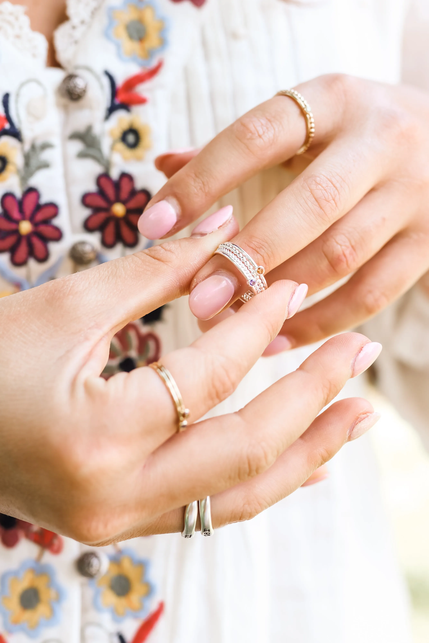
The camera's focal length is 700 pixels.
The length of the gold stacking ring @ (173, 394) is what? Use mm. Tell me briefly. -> 19 mm.
